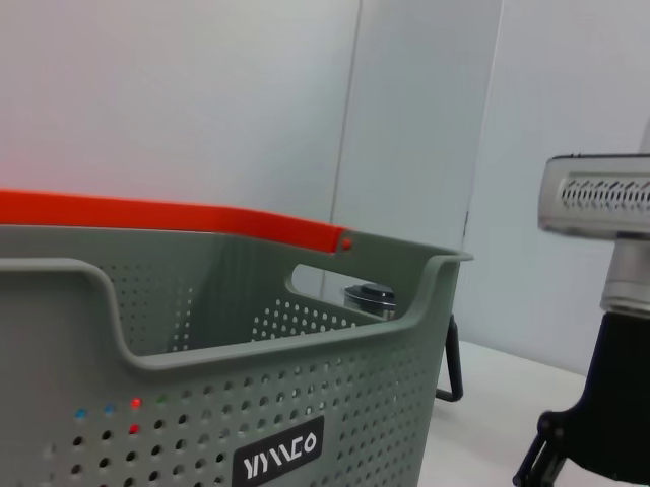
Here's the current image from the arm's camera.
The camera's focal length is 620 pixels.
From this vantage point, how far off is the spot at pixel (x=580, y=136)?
Close to 34.8 in.
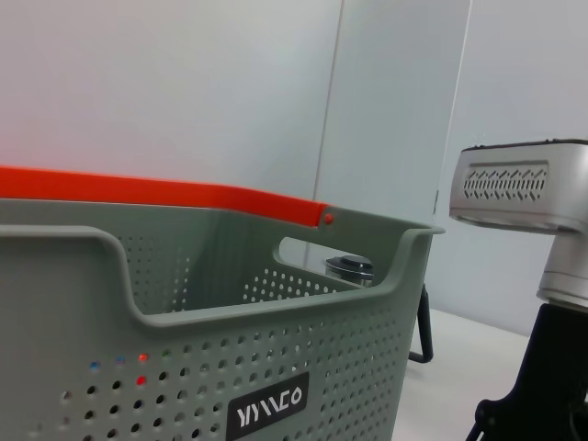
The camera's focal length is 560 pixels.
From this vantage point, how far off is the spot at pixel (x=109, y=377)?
Close to 8.6 in.
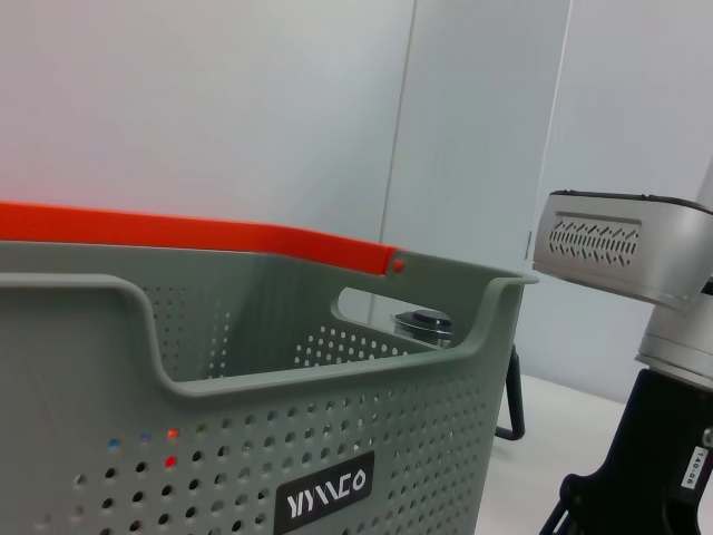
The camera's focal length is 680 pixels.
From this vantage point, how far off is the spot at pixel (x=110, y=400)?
Close to 8.2 in.
